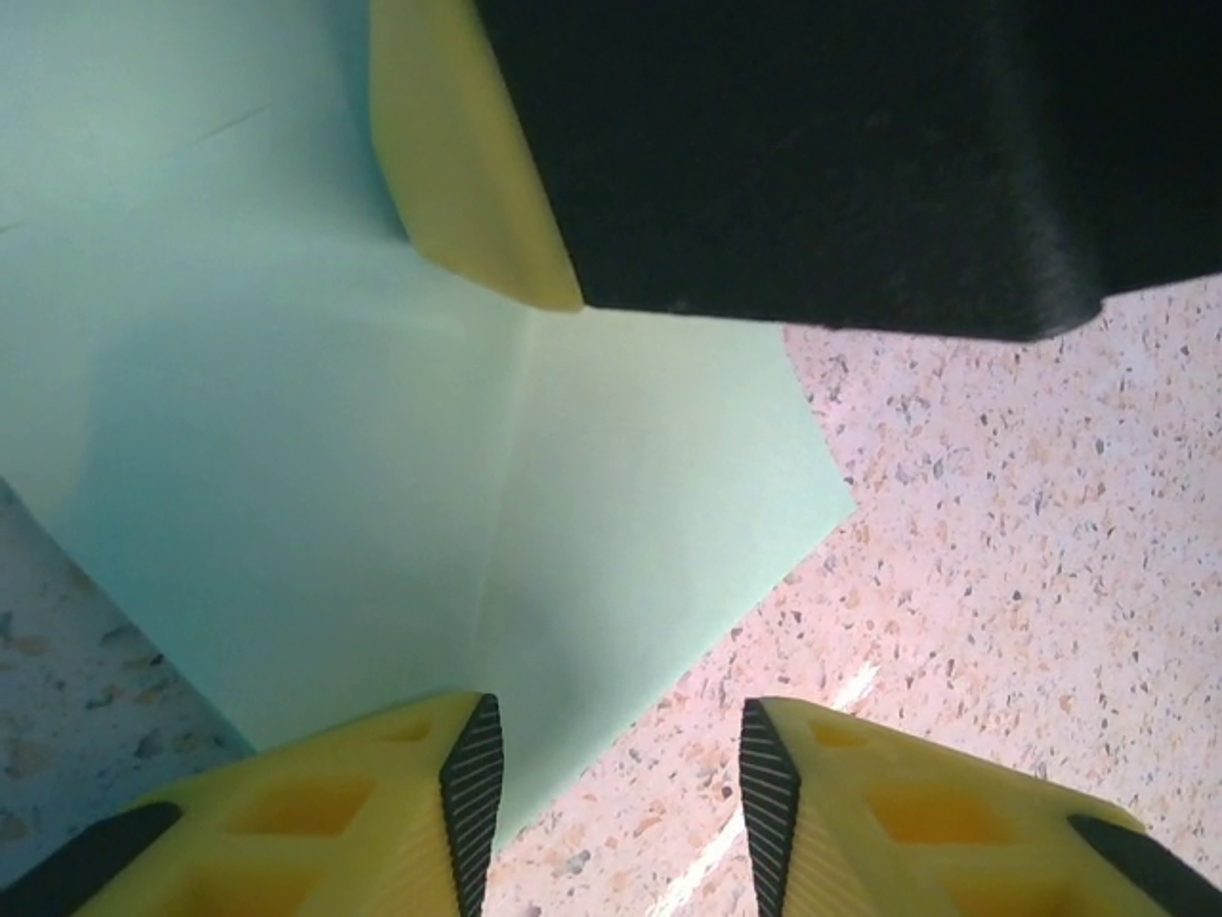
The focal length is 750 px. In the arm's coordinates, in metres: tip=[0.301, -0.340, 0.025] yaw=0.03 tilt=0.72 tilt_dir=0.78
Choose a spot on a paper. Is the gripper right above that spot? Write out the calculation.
Paper: pixel (363, 482)
Going straight down, the gripper lands at: (569, 700)
Gap right in the picture: about -0.028 m
Gap up in the picture: about 0.031 m
Picture right, in the arm's axes = (cos(yaw), sin(yaw)) = (cos(0.03), sin(0.03)) = (1.000, 0.030)
Picture up, in the arm's axes = (-sin(yaw), cos(yaw)) = (-0.030, 1.000)
Move = gap right * picture right + gap up * picture up = -0.028 * (1.000, 0.030) + 0.031 * (-0.030, 1.000) = (-0.029, 0.030) m
Goal = tip + move = (0.301, -0.340) + (-0.029, 0.030) = (0.272, -0.310) m
Length of the move = sqrt((-0.029)^2 + 0.030^2) = 0.042 m
Lined up (within 0.02 m)? 0.042 >= 0.02, so no
